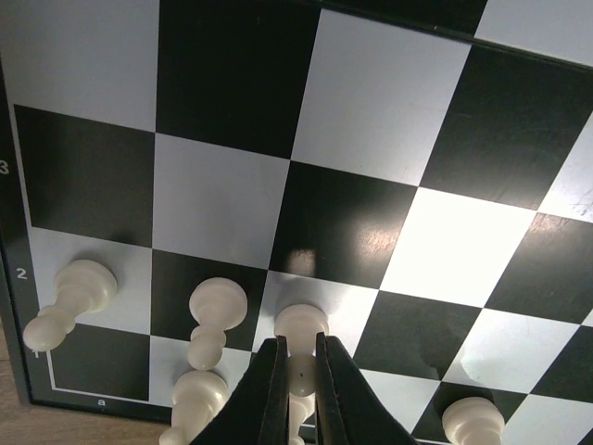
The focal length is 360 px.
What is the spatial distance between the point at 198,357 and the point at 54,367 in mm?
69

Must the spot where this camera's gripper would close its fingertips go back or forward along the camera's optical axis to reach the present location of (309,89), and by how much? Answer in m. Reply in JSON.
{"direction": "back", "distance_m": 0.017}

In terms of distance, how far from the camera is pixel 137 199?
0.297 feet

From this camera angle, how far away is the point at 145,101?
0.08m

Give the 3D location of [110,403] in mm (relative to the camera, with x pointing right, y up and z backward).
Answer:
(-67, -63, -126)

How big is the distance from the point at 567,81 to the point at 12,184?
13.1cm

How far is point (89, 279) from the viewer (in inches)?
3.75

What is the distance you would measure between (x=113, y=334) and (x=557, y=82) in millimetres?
134

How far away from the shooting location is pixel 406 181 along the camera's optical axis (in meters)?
0.09

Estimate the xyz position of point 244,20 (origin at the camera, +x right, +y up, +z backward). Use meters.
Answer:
(-0.011, 0.041, -0.072)

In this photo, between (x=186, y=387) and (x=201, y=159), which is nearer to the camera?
(x=201, y=159)

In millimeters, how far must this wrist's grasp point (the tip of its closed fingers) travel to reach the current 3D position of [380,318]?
27

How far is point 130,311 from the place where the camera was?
10.7 centimetres

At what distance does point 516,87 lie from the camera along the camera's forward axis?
0.08 m

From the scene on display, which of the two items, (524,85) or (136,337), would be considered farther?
(136,337)

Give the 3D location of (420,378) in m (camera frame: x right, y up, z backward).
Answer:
(0.039, -0.050, -0.118)

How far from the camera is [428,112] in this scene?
0.08 m

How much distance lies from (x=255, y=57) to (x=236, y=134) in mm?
17

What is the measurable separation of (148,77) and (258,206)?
0.123 feet

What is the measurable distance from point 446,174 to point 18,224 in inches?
4.33

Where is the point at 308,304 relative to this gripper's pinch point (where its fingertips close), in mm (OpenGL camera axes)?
(2, 12, -10)

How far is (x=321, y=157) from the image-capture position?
0.278 feet

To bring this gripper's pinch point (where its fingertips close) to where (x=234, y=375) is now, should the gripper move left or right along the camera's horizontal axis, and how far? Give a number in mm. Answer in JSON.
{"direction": "left", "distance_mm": 22}

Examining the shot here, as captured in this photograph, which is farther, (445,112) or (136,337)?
(136,337)

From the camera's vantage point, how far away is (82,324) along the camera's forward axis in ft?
0.36
